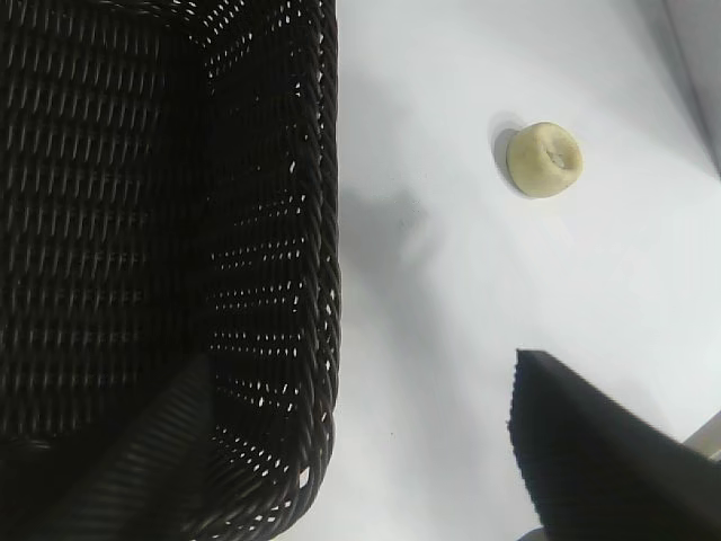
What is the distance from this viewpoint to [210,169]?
36.7 centimetres

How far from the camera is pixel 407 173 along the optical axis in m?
0.507

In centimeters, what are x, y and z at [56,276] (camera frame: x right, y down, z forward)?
(-16.3, 1.1, 30.7)

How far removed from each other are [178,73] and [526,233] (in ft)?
1.157

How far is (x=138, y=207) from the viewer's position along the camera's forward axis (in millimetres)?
338

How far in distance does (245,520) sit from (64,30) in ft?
0.943

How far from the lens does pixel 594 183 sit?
64.7 centimetres

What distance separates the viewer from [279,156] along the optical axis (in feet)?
1.038

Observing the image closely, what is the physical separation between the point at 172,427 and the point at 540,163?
520 millimetres

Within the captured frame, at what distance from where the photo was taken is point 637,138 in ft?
2.344

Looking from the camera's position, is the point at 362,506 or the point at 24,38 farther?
the point at 362,506

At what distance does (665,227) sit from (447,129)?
333 mm

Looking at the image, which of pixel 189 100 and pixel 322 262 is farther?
pixel 189 100

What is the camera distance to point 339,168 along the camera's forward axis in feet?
1.543

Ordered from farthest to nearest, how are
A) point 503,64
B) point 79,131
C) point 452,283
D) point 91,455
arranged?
point 503,64 > point 452,283 > point 79,131 > point 91,455

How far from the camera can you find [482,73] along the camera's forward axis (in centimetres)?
58.8

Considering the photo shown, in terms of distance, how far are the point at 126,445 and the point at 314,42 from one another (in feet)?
0.863

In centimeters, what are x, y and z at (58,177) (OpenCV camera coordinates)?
(-16.8, -4.3, 31.9)

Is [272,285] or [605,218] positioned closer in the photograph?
[272,285]

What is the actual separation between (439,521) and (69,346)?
0.292 metres

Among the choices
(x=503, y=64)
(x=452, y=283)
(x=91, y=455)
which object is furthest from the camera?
(x=503, y=64)

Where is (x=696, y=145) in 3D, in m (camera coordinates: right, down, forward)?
(0.443, -0.149, 0.789)

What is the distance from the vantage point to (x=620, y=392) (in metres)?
0.590
